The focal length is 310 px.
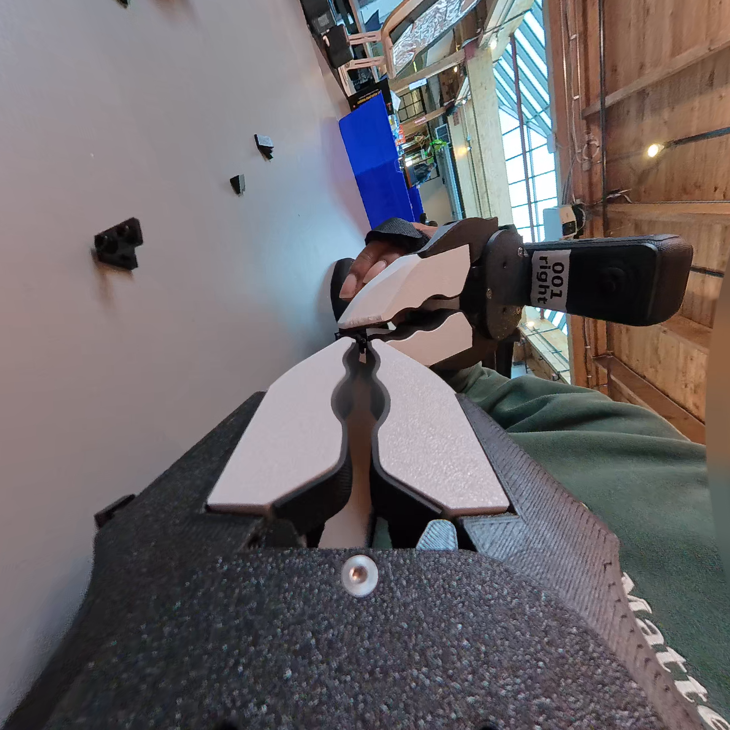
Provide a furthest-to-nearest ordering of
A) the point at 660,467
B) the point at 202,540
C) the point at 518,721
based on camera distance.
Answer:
the point at 660,467, the point at 202,540, the point at 518,721

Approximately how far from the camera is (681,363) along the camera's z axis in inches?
140.74

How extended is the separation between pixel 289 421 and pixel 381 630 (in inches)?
2.02

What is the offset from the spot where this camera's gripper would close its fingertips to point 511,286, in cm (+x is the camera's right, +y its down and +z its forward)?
(10.2, -4.5, 6.7)

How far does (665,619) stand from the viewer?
17.7 cm

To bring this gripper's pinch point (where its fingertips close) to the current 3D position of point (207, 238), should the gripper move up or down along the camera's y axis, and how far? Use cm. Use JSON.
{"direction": "up", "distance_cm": 4.8}

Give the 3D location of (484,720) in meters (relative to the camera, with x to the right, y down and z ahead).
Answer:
(0.014, 0.043, 0.037)

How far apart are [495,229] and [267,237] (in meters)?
0.14

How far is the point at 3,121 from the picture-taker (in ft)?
0.25

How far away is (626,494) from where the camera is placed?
0.799 feet

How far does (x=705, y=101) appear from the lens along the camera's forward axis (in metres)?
2.63

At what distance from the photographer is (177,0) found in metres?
0.16

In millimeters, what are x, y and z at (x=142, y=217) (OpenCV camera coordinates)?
(-79, -52, 108)

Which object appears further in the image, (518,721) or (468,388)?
(468,388)

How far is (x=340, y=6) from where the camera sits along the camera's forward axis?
2.58 metres

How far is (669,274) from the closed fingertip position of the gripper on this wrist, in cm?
15.2

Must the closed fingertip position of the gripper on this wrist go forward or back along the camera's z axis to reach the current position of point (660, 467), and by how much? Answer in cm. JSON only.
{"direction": "forward", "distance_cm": 12.3}

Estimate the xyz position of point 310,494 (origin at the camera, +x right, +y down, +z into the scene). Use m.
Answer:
(-0.012, 0.028, 0.066)

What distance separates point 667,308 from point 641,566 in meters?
0.17

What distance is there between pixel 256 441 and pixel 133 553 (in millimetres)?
30

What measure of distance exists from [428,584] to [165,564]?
1.77 inches

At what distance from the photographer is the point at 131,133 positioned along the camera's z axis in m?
0.11

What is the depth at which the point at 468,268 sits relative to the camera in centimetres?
18.5

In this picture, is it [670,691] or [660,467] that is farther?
[660,467]

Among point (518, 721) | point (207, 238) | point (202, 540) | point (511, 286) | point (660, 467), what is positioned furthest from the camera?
point (660, 467)

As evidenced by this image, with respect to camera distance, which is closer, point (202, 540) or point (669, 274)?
point (202, 540)

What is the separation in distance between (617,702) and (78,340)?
0.12 meters
